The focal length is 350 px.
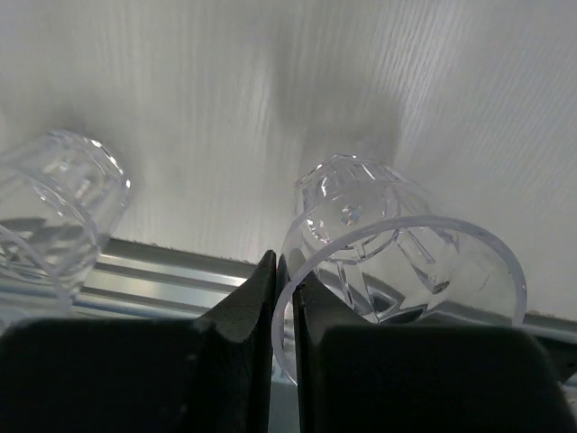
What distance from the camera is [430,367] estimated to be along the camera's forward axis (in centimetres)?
3.2

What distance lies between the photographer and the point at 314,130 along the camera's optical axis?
19.4 centimetres

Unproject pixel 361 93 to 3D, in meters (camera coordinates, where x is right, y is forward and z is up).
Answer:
(0.037, 0.181, 0.063)

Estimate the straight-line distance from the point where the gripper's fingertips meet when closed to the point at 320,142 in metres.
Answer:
0.079

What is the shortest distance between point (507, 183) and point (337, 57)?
4.87 inches

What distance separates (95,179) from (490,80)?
0.226 metres

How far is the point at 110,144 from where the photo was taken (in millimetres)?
207

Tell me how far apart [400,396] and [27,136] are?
25.1cm

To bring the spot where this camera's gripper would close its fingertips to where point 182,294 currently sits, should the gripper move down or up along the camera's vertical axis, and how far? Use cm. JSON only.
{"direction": "down", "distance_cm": 4.3}

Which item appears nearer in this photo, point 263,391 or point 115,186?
point 263,391

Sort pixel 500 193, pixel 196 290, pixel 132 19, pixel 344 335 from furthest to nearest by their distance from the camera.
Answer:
pixel 196 290
pixel 500 193
pixel 132 19
pixel 344 335

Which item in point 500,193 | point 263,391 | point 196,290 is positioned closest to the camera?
point 263,391

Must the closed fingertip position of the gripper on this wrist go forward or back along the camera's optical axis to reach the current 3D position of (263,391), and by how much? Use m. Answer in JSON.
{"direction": "back", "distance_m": 0.057}

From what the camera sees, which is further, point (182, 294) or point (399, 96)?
point (182, 294)

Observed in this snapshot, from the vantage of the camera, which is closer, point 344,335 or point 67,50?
point 344,335

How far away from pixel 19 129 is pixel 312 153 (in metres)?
0.173

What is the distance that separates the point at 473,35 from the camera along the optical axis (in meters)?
0.163

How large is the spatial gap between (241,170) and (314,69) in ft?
0.235

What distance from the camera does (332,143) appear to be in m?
0.198

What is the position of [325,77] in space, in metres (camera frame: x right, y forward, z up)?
(0.018, 0.178, 0.070)

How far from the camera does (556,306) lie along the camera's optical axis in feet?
0.854

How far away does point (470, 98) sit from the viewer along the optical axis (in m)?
0.179

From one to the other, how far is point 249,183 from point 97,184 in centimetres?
9.3

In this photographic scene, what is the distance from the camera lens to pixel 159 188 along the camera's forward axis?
0.729 ft

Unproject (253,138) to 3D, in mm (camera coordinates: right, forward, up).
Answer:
(-20, 199, 44)

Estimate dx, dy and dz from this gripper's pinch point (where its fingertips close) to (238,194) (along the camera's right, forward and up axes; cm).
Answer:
(-2.9, 7.2, 3.2)

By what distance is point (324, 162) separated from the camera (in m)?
0.205
